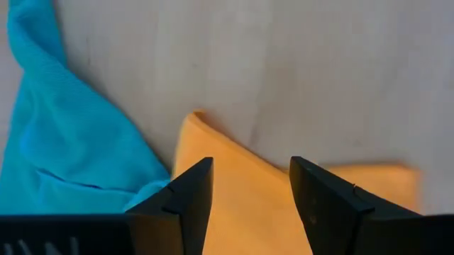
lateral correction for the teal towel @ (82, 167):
left
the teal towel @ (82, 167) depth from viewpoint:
206 mm
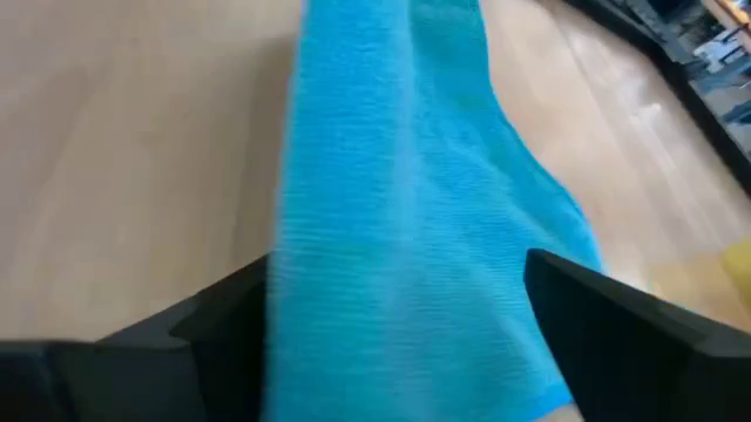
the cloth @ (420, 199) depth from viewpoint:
147 mm
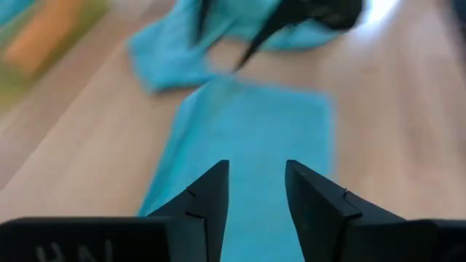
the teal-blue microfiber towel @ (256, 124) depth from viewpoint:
255 mm
